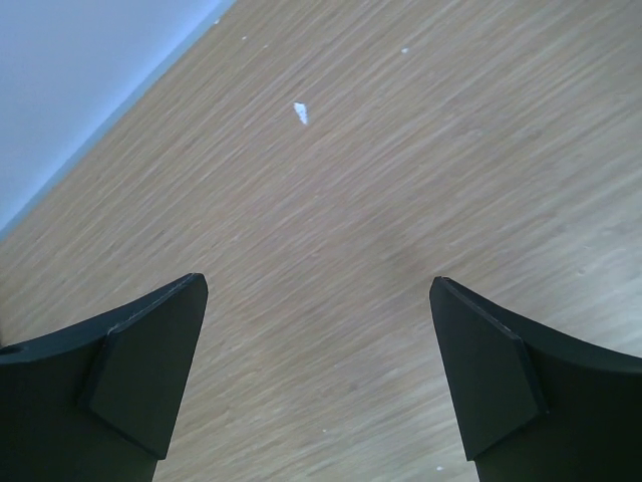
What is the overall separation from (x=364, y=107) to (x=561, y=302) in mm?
239

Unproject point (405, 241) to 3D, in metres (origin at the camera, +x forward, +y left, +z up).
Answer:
(0.345, -0.073, -0.001)

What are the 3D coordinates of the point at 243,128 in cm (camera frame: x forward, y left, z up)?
(44.3, 9.0, 12.7)

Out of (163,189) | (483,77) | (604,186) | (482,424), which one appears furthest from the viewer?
(163,189)

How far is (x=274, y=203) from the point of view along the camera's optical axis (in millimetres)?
411

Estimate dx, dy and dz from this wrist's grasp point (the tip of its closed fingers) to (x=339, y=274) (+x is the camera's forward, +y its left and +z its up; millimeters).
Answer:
(219, -19, -14)

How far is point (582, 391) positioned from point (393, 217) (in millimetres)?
294

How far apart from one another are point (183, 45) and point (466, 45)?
0.358 m

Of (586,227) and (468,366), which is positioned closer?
(468,366)

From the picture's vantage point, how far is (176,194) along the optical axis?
475 mm

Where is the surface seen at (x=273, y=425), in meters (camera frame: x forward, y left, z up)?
(0.378, 0.047, -0.178)

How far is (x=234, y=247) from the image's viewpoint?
1.398ft

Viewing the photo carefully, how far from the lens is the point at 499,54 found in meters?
0.330

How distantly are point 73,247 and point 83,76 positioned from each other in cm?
23.0

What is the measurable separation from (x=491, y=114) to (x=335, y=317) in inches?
8.74

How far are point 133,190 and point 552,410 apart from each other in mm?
534

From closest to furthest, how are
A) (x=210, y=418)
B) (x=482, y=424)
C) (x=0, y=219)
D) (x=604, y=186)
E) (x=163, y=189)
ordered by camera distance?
(x=482, y=424) < (x=604, y=186) < (x=210, y=418) < (x=163, y=189) < (x=0, y=219)

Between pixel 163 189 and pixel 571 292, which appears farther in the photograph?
pixel 163 189

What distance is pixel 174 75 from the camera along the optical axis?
1.658ft

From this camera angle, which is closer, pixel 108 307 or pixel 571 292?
pixel 571 292

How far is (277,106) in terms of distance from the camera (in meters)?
0.426

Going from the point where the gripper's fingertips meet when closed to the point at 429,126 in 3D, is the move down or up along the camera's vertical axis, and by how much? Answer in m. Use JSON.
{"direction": "up", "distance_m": 0.120}

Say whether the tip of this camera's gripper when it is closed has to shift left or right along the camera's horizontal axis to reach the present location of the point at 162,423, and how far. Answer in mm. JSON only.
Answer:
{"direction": "left", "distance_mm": 43}

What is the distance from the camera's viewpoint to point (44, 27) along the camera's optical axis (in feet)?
1.432

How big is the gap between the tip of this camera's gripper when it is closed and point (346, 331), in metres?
0.220

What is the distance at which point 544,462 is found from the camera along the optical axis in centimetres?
7.7

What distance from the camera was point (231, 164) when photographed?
1.455ft
